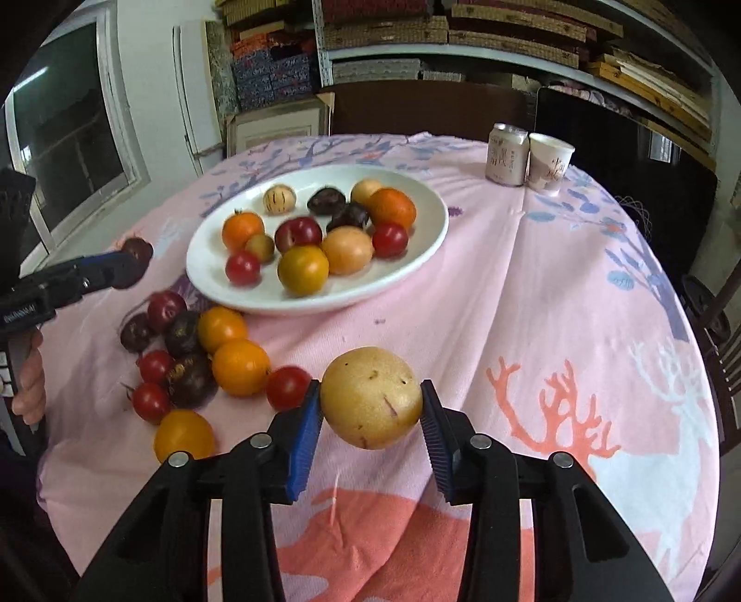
What's the grasp width for the pale yellow round fruit, in mm? Return JSON. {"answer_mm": 40}
How far does the camera sit from the plate, in mm? Return JSON. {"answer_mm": 194}
